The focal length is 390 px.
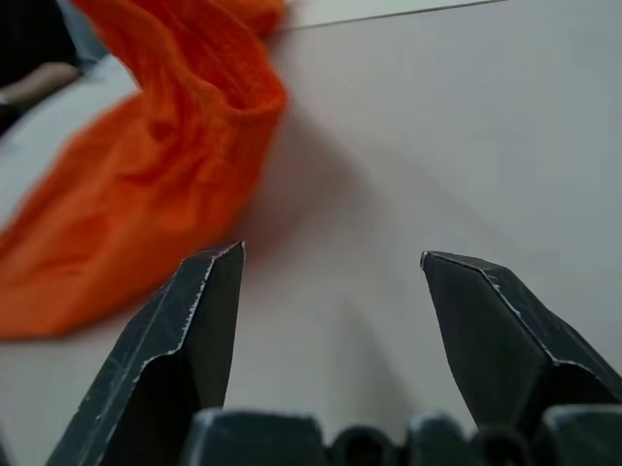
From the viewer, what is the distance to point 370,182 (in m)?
0.195

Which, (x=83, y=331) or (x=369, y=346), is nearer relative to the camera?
(x=369, y=346)

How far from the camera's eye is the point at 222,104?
0.169 meters

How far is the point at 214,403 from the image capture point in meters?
0.069

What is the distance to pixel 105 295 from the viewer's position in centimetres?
20.5

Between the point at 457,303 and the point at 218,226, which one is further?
the point at 218,226

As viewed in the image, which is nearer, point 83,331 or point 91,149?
point 83,331

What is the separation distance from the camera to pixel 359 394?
5.21 inches

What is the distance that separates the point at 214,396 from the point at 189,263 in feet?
0.082

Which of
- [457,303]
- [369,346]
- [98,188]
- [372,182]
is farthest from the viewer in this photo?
[98,188]

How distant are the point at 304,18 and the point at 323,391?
0.345m

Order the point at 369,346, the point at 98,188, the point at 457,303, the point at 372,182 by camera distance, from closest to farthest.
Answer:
the point at 457,303 < the point at 369,346 < the point at 372,182 < the point at 98,188

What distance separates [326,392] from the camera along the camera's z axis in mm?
138

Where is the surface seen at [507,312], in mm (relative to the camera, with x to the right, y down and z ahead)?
(35, 14, 65)

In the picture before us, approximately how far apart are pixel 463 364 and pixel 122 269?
0.578 feet

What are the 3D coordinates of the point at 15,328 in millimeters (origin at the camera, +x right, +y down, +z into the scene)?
(-175, 58, 228)

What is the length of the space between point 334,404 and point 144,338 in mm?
93

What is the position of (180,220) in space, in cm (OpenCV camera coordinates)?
(-6.4, -0.6, 19.6)

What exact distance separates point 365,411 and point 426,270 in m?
0.055

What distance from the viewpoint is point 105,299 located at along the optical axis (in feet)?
0.674

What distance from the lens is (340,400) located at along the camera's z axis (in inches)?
5.28

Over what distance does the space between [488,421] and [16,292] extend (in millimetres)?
284

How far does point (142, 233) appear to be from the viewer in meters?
0.197
